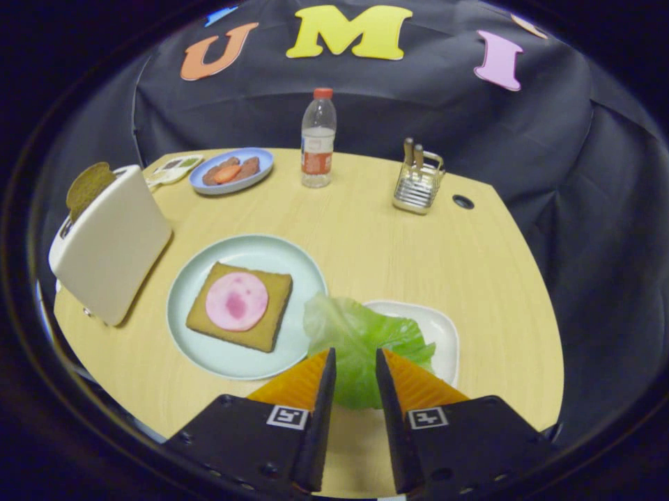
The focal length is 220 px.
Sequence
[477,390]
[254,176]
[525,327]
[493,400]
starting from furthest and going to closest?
[254,176] → [525,327] → [477,390] → [493,400]

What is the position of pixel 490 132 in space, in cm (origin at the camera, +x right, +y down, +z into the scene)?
(49.7, -46.1, 50.0)

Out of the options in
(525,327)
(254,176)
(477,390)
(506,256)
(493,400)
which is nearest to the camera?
(493,400)

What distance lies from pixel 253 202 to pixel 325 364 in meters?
0.365

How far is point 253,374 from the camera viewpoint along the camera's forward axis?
0.181 metres

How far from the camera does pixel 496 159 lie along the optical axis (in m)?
0.564

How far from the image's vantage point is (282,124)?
0.616 m

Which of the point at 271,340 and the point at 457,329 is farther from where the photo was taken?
the point at 457,329

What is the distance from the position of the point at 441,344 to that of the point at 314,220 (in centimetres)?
28.5

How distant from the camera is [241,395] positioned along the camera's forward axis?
0.167 m

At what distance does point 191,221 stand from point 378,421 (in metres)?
0.442

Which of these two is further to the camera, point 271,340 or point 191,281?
point 191,281

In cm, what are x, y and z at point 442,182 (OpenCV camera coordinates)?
(26.8, -20.1, 49.8)

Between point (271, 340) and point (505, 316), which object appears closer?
point (271, 340)

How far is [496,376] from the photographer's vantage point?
17.8 cm

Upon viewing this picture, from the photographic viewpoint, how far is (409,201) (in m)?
0.388

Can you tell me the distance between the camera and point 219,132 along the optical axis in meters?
0.621

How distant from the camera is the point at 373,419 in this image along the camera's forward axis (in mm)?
153

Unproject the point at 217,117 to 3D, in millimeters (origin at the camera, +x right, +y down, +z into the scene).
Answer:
(-438, -537, 573)

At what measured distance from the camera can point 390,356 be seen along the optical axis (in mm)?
125

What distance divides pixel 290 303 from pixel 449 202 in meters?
0.404

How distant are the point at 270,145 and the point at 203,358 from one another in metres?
0.738

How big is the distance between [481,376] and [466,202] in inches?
16.50
